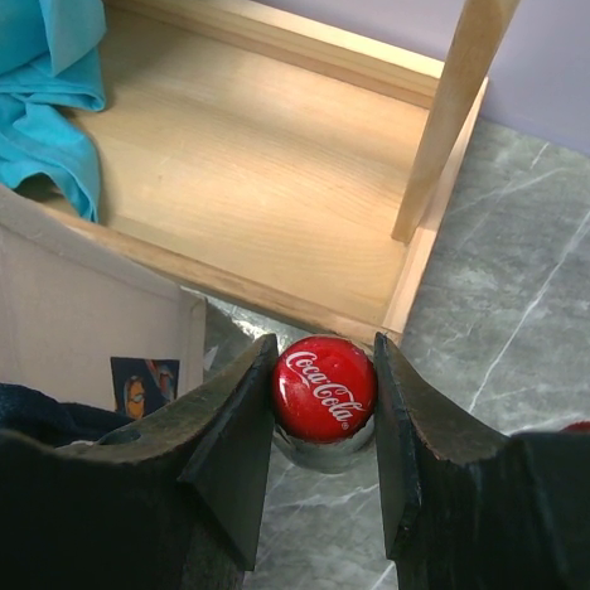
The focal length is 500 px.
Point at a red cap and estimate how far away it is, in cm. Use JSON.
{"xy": [325, 388], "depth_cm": 11.8}
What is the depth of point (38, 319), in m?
0.181
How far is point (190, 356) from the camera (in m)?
0.387
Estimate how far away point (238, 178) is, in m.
0.429
